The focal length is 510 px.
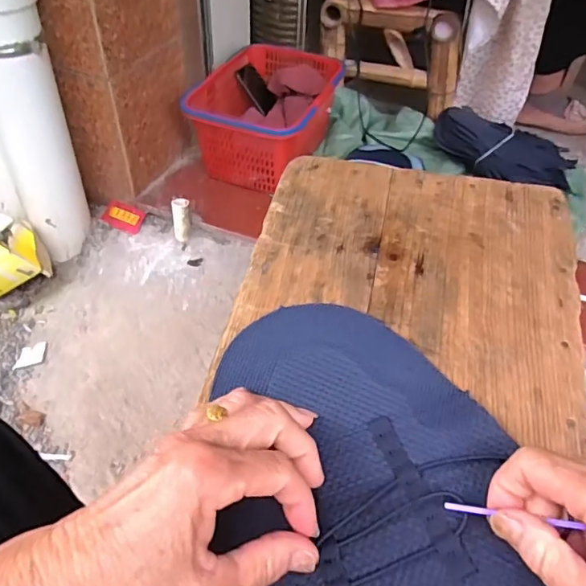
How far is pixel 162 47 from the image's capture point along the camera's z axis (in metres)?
0.95

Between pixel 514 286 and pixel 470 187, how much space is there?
0.348 ft

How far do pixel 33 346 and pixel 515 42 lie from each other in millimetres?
1088

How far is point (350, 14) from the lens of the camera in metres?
1.05

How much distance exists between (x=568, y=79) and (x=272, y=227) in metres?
1.22

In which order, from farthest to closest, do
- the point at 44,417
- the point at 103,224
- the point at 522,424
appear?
1. the point at 103,224
2. the point at 44,417
3. the point at 522,424

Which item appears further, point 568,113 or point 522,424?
point 568,113

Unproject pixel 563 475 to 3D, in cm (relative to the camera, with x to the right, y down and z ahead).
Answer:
(12.4, 8.4, 23.6)

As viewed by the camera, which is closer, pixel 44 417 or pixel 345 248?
pixel 345 248

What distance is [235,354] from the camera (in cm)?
34.7

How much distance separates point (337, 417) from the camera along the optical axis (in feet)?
1.04

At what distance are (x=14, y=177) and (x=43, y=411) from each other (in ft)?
1.34

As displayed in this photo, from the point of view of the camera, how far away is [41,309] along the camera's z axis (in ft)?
3.10

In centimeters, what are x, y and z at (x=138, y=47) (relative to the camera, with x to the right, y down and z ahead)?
(-26.7, -42.4, 88.9)

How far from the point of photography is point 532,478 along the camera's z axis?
24.9 cm

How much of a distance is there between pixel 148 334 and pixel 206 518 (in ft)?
2.25

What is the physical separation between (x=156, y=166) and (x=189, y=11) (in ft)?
0.96

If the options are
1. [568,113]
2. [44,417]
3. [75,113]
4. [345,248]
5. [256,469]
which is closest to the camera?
[256,469]

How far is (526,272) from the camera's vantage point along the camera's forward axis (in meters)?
0.38

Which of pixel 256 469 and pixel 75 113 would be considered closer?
pixel 256 469

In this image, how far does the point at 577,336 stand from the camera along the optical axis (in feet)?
1.14

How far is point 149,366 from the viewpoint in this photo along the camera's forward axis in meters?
0.85

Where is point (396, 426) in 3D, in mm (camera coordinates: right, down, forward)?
(63, 81, 312)
